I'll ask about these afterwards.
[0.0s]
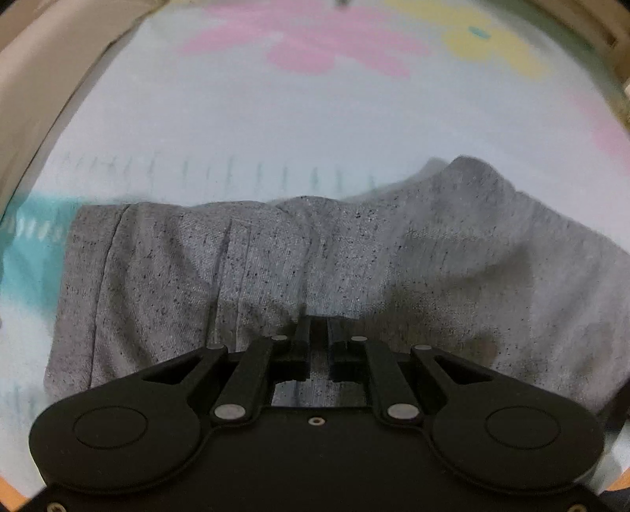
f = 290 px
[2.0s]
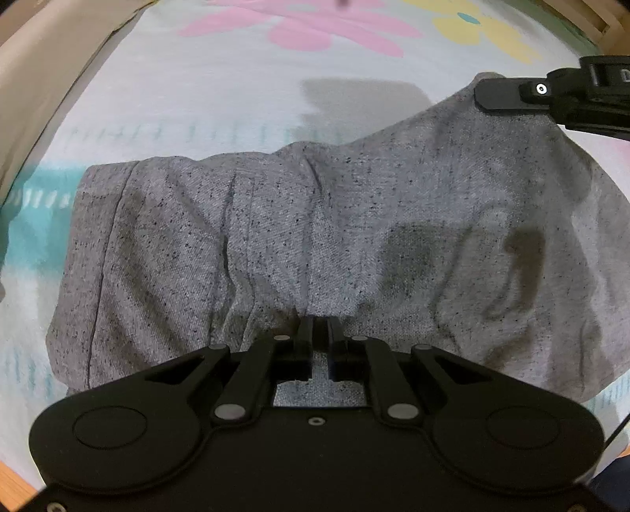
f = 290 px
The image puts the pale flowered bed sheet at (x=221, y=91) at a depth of 8 inches.
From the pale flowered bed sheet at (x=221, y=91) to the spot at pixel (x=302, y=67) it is 3 inches.
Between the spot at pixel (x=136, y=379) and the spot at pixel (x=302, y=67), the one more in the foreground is the spot at pixel (x=136, y=379).
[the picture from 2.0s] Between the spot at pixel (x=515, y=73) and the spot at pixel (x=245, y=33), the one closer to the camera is the spot at pixel (x=245, y=33).
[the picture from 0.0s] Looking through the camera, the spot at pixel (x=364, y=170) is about 8 inches away.
